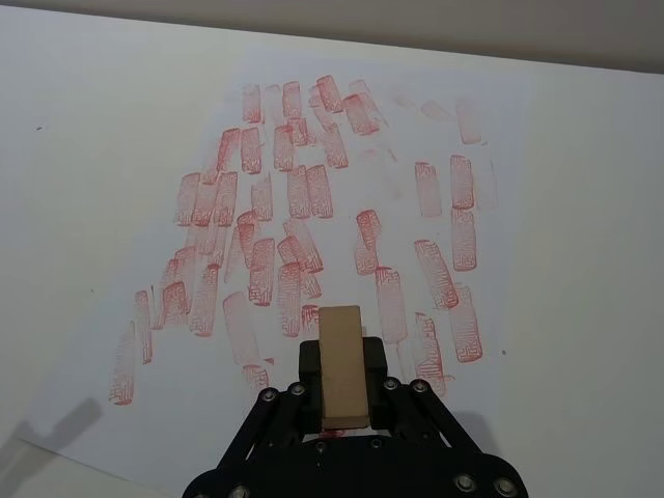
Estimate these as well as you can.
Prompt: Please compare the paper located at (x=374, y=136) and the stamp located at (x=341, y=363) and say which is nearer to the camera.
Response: The stamp.

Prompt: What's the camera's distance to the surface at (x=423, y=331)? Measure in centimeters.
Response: 18.4 cm.

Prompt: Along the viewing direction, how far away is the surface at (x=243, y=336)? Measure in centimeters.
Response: 19.0 cm.

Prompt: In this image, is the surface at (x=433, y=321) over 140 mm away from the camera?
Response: Yes.

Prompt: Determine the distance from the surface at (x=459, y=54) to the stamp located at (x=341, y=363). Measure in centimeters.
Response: 21.9 cm.

